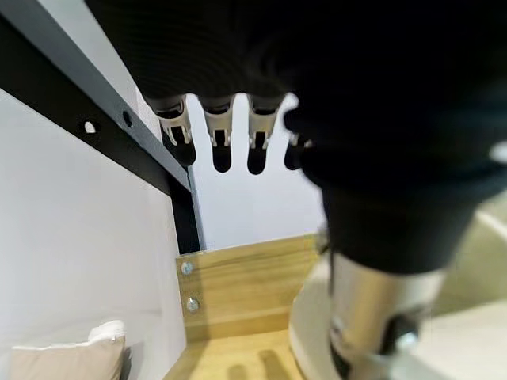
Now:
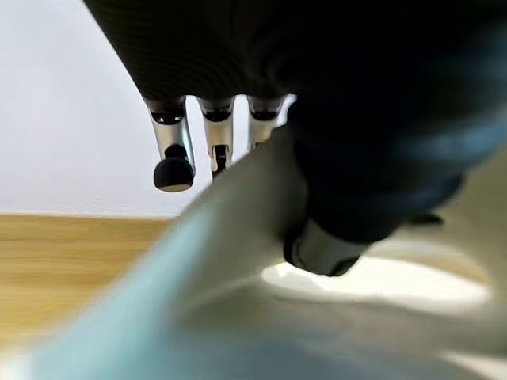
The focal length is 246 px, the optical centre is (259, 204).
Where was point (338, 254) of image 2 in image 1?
on the gripper
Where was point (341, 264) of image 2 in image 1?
on the gripper
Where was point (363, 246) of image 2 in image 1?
on the gripper
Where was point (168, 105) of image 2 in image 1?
on the gripper
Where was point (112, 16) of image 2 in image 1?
on the gripper
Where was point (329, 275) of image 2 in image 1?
on the gripper
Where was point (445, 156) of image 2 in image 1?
on the gripper
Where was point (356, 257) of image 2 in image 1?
on the gripper
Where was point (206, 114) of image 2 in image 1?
on the gripper
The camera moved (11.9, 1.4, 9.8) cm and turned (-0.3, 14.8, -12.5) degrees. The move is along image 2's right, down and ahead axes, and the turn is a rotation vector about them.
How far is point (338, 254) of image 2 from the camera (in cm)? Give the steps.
In image 1: it moves with the camera, so can't triangulate
Depth by eye: about 7.2 cm
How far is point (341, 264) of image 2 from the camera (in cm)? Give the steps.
In image 1: it moves with the camera, so can't triangulate
Depth by eye: about 7.5 cm
